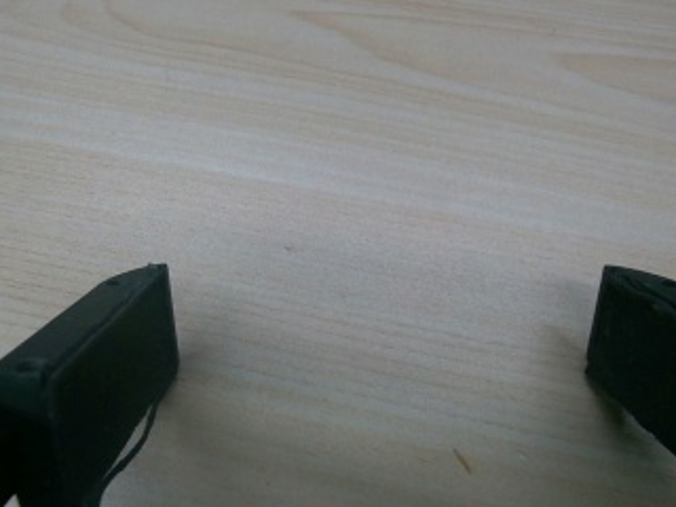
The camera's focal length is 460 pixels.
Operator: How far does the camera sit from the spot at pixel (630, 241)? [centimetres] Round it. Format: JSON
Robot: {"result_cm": 11}
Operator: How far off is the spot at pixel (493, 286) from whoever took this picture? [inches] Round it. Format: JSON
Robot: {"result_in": 4}
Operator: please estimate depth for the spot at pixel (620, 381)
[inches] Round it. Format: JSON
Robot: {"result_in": 3}
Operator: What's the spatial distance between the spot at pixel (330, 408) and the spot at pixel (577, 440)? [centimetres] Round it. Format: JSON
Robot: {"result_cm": 5}
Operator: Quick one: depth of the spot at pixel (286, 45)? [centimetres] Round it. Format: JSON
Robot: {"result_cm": 15}
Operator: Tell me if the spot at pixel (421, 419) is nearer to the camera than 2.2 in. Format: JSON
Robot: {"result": false}
